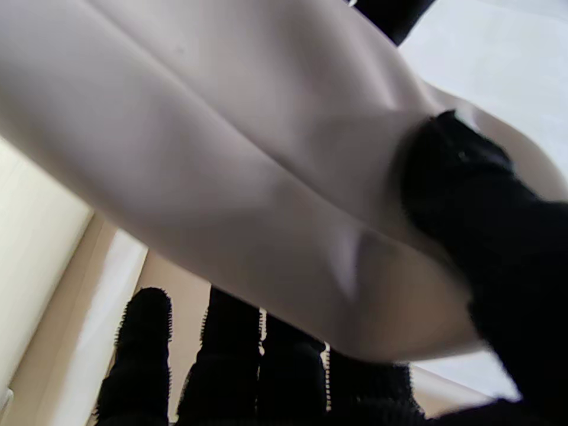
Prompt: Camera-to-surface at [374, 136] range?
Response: About 0.090 m.

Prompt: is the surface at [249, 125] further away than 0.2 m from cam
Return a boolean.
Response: False

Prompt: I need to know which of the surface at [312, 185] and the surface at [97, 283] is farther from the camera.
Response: The surface at [97, 283].

